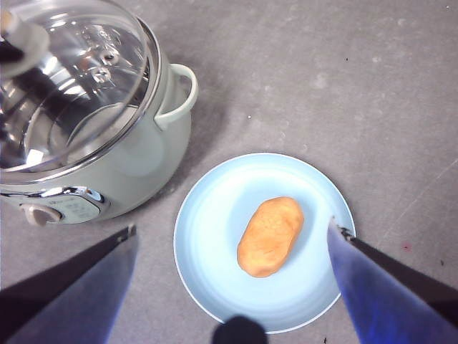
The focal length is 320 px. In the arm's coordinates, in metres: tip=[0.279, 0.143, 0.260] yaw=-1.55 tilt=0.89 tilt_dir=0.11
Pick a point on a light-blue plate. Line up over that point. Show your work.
Light-blue plate: pixel (285, 300)
Where the gripper would land: (257, 306)
Error right in the picture ≈ 0.030 m
Error up in the picture ≈ 0.005 m
Picture right, in the arm's axes = (cos(yaw), sin(yaw)) = (cos(-1.55), sin(-1.55)) = (0.021, -1.000)
Picture up, in the arm's axes = (-sin(yaw), cos(yaw)) = (1.000, 0.021)
Move = error right × picture right + error up × picture up = 0.030 × (0.021, -1.000) + 0.005 × (1.000, 0.021) = (0.006, -0.030) m
Target = tip + move = (0.279, 0.143) + (0.006, -0.030) = (0.285, 0.113) m
Length of the move = √(0.006² + (-0.030)²) = 0.031 m
Lined up before moving (within 0.02 m)? 0.031 ≥ 0.02, so no
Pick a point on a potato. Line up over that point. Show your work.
Potato: pixel (273, 231)
Where the gripper would land: (257, 306)
Error right in the picture ≈ 0.020 m
Error up in the picture ≈ 0.063 m
Picture right, in the arm's axes = (cos(yaw), sin(yaw)) = (cos(-1.55), sin(-1.55)) = (0.021, -1.000)
Picture up, in the arm's axes = (-sin(yaw), cos(yaw)) = (1.000, 0.021)
Move = error right × picture right + error up × picture up = 0.020 × (0.021, -1.000) + 0.063 × (1.000, 0.021) = (0.063, -0.019) m
Target = tip + move = (0.279, 0.143) + (0.063, -0.019) = (0.342, 0.124) m
Length of the move = √(0.063² + (-0.019)²) = 0.066 m
Lined up before moving (within 0.02 m)? 0.066 ≥ 0.02, so no
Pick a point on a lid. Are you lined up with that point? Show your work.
Lid: pixel (67, 102)
Where the gripper would land: (257, 306)
Error right in the picture ≈ -0.250 m
Error up in the picture ≈ 0.254 m
Picture right, in the arm's axes = (cos(yaw), sin(yaw)) = (cos(-1.55), sin(-1.55)) = (0.021, -1.000)
Picture up, in the arm's axes = (-sin(yaw), cos(yaw)) = (1.000, 0.021)
Move = error right × picture right + error up × picture up = -0.250 × (0.021, -1.000) + 0.254 × (1.000, 0.021) = (0.249, 0.255) m
Target = tip + move = (0.279, 0.143) + (0.249, 0.255) = (0.528, 0.398) m
Length of the move = √(0.249² + 0.255²) = 0.356 m
Lined up (within 0.02 m)? 0.356 ≥ 0.02, so no
